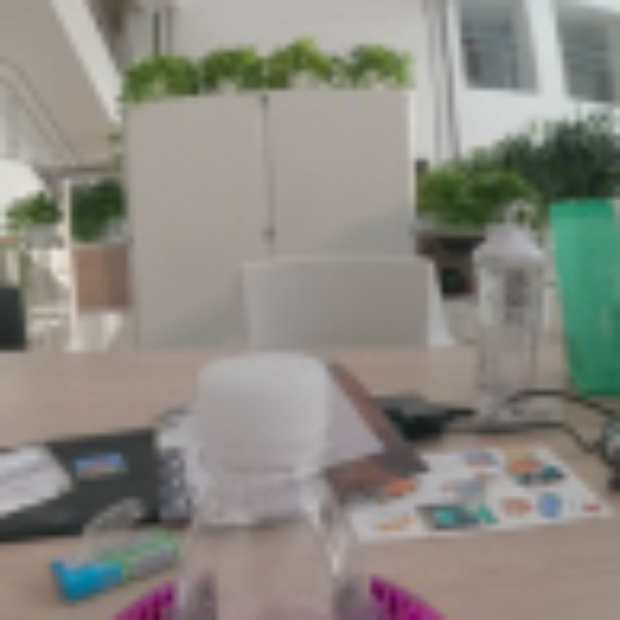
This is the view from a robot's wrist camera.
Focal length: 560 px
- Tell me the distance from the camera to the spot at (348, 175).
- 2.91 metres
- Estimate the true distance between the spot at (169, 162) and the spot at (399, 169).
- 1.22 metres
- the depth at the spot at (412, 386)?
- 0.75 metres
